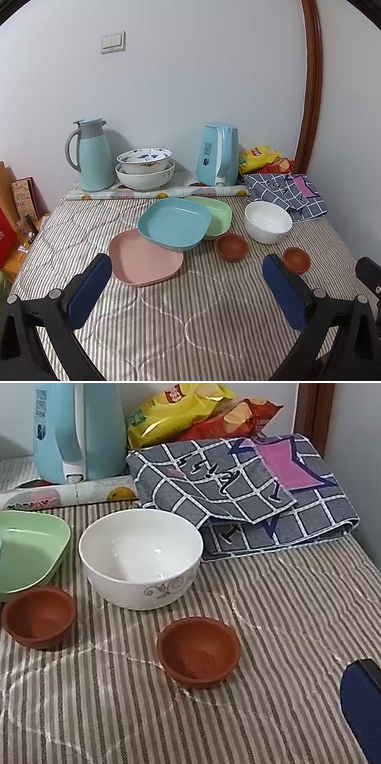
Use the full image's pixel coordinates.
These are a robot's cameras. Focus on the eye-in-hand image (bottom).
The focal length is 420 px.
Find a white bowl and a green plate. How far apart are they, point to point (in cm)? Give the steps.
White bowl: at (141, 564), depth ≈ 45.7 cm
Green plate: at (29, 554), depth ≈ 49.3 cm
Offset in the image plane ≈ 14.0 cm
Depth offset = 49.3 - 45.7 = 3.6 cm
Distance = √(offset in the image plane² + depth offset²) = √(14.0² + 3.6²) = 14.5 cm
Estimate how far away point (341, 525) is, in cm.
49.5
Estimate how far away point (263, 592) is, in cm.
44.2
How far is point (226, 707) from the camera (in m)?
0.332
